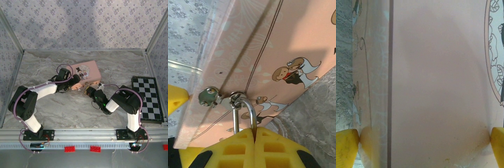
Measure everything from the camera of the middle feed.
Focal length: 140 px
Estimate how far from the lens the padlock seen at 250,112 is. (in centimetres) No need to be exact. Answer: About 9 centimeters.
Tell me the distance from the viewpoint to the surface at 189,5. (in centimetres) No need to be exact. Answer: About 45 centimeters.
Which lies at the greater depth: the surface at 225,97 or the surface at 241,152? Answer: The surface at 225,97.
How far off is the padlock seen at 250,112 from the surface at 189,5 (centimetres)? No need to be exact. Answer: About 50 centimeters.
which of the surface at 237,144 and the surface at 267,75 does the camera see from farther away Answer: The surface at 267,75.
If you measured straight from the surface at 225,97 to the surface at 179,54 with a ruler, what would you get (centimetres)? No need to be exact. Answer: About 67 centimeters.
